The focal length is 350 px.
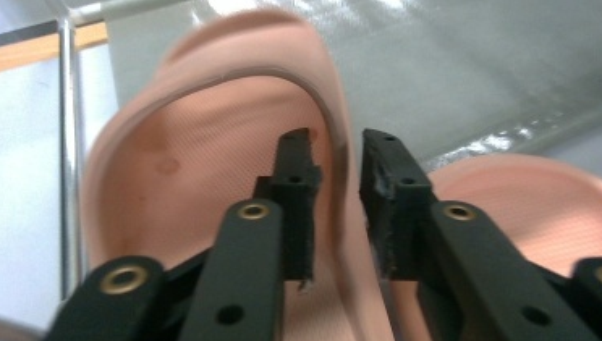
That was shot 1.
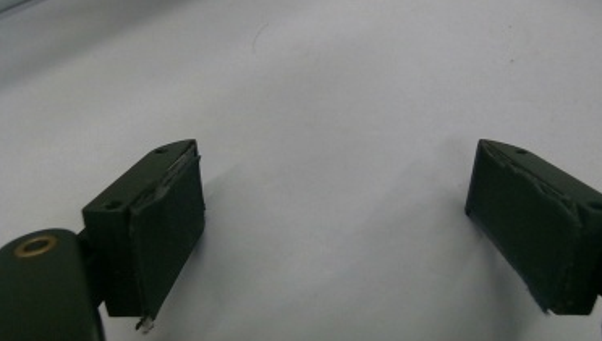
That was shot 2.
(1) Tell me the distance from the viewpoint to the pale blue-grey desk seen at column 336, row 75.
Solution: 12.5 cm
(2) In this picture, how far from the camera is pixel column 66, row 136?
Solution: 11.7 cm
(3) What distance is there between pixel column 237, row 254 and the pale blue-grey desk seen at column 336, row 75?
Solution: 7.0 cm
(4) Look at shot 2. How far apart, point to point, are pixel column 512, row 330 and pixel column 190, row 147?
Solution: 9.4 cm
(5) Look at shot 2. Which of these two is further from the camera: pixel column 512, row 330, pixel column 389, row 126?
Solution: pixel column 389, row 126
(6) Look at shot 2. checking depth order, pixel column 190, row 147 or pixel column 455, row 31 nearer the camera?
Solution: pixel column 190, row 147
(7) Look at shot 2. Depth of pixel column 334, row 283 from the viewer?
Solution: 9.5 cm
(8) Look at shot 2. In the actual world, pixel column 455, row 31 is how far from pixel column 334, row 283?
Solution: 10.6 cm
